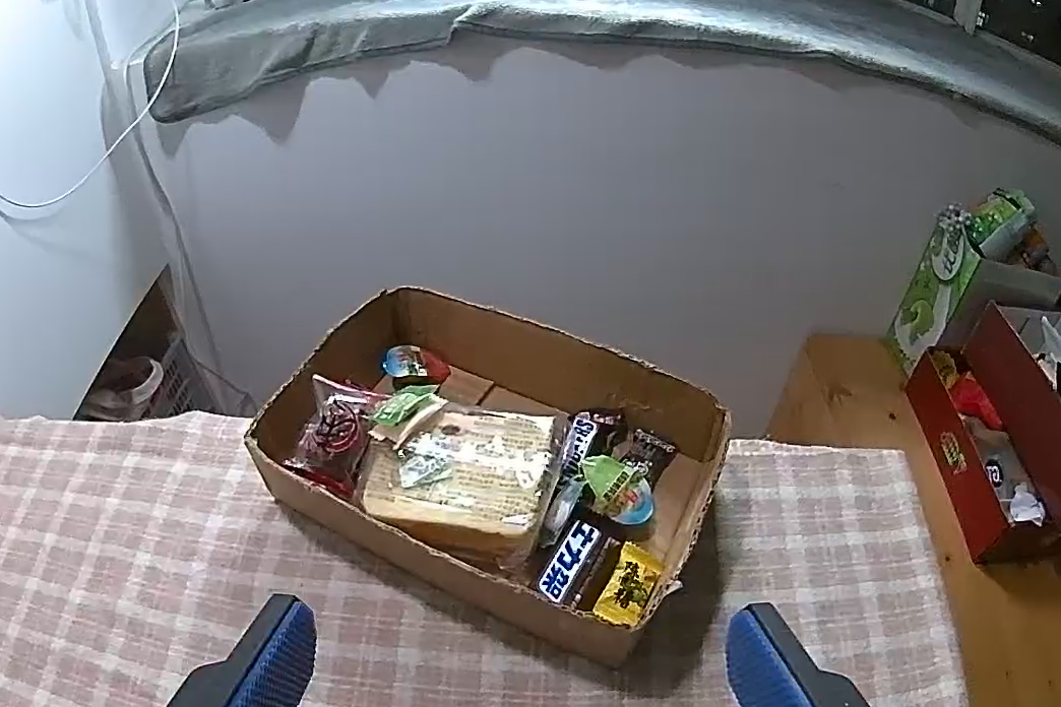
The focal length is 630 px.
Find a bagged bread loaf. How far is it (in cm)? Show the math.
Pixel: (462, 479)
Endpoints: (368, 451), (549, 499)
Size in the image = sqrt((549 - 368)^2 + (499 - 451)^2) = 187 px
Physical size ≈ 11.2 cm
Depth = focal length * physical size / size in the image = 630 * 11.2 / 187 = 37.7 cm
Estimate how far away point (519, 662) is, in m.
0.33
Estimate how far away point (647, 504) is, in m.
0.37
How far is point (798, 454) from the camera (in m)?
0.42
